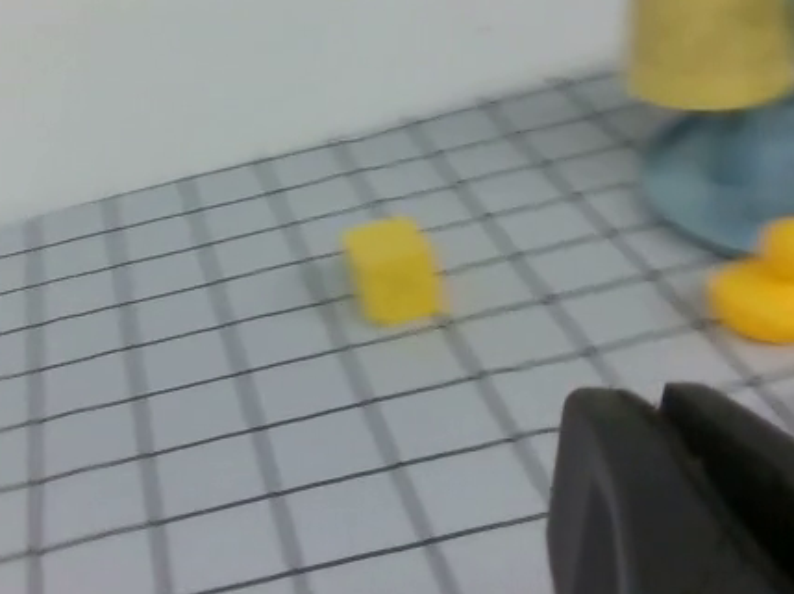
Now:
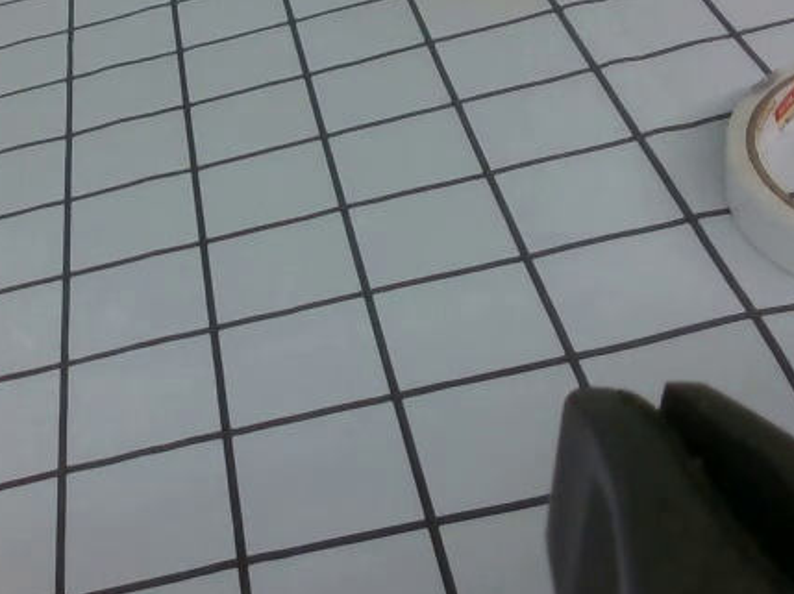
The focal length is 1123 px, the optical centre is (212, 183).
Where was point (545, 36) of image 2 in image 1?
[465, 402]
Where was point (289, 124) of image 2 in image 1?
[238, 482]
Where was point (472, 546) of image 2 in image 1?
out of view
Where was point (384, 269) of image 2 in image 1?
out of view
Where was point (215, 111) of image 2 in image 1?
[169, 465]
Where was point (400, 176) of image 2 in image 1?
[341, 542]
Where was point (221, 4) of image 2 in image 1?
[173, 352]
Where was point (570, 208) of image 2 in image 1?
[495, 582]
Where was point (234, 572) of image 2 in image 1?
out of view
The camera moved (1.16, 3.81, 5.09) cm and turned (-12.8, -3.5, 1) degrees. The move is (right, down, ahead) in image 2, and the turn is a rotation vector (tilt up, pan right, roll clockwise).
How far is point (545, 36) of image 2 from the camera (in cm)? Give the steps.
In image 1: (465, 402)
Lens distortion: small
Without the rotation = (465, 402) rotated by (12.8, 3.5, -1) degrees = (535, 145)
Parallax in y = 145 - 36 = 109 px
Pixels from centre = 145 - 183 = -38 px
Depth = (focal length * move down - pixels from centre * move ahead) / parallax = (1123 * 3.81 - (-38) * 5.09) / 109 = (4278.63 - (-193.42)) / 109 = 4472.05 / 109 = 41.0 cm
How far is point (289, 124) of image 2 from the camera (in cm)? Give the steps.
In image 1: (238, 482)
Lens distortion: small
Without the rotation = (238, 482) rotated by (12.8, 3.5, -1) degrees = (308, 224)
Parallax in y = 224 - 124 = 100 px
Pixels from centre = 224 - 183 = 41 px
Depth = (focal length * move down - pixels from centre * move ahead) / parallax = (1123 * 3.81 - 41 * 5.09) / 100 = (4278.63 - 208.69) / 100 = 4069.94 / 100 = 40.7 cm
